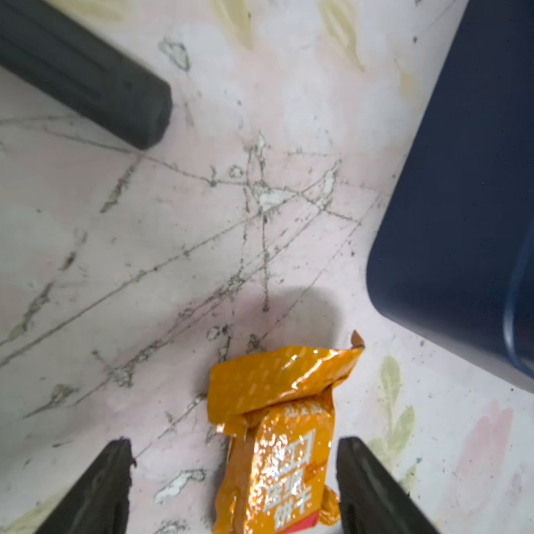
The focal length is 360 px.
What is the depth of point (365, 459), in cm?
8.3
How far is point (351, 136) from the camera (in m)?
0.134
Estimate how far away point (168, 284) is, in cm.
11.1
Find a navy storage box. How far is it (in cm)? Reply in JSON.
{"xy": [493, 182], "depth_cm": 11.5}
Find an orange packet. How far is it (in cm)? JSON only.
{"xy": [271, 391], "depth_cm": 11.2}
